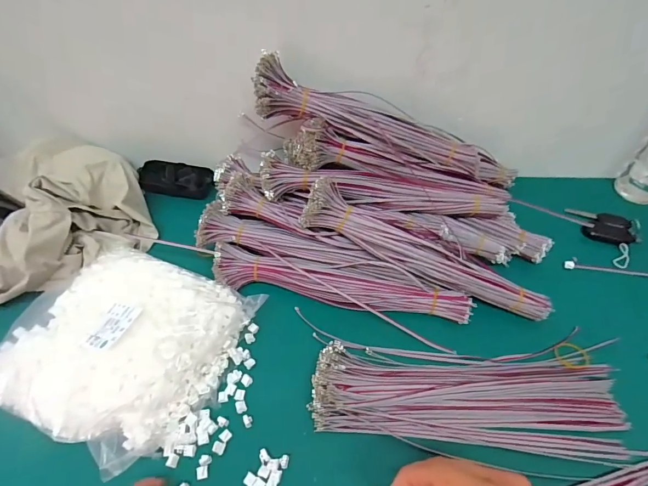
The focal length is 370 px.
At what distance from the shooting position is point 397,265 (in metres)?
0.42

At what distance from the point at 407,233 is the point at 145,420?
31.2 centimetres

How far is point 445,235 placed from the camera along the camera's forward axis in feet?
1.41

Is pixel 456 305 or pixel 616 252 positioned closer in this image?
pixel 456 305

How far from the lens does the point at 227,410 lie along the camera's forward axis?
0.36 meters

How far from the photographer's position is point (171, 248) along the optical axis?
0.50 m

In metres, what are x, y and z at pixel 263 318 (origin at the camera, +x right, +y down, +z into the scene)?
(-0.069, 0.087, 0.427)

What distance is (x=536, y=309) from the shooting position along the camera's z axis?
1.354 feet

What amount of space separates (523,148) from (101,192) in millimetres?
580

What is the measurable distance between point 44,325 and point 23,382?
63mm

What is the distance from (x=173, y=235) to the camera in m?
0.51

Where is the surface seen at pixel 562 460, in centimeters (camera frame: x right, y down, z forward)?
(21.6, 19.7, 33.9)

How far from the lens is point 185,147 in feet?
2.00

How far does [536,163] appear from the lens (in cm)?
54.7

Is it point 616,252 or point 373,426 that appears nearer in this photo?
point 373,426

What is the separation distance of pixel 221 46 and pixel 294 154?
30.5 cm

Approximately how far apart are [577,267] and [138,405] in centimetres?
51.5

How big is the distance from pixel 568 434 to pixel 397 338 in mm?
179

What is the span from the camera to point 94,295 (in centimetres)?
39.4

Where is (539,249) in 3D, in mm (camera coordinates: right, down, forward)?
(266, 8, 463)

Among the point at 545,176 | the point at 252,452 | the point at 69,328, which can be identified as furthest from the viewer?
the point at 545,176

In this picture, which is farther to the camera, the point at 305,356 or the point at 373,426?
the point at 305,356

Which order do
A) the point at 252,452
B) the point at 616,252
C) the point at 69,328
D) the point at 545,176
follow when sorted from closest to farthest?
the point at 252,452 → the point at 69,328 → the point at 616,252 → the point at 545,176
